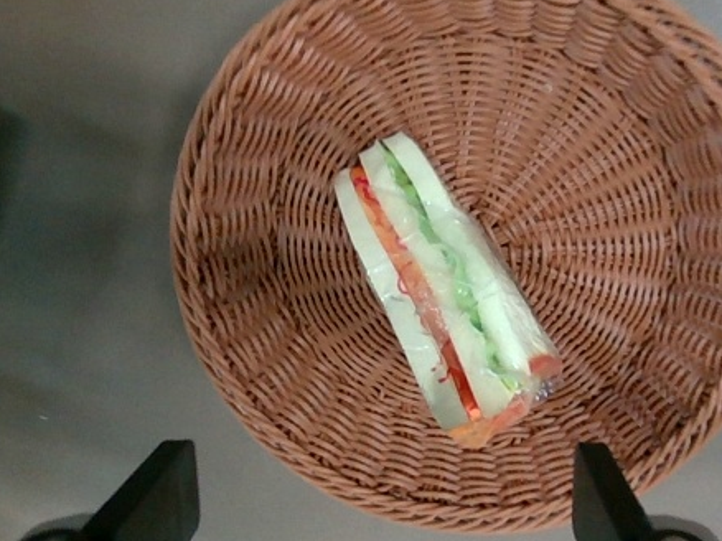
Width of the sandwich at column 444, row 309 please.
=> 53 millimetres
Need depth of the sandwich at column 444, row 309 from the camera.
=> 258 millimetres
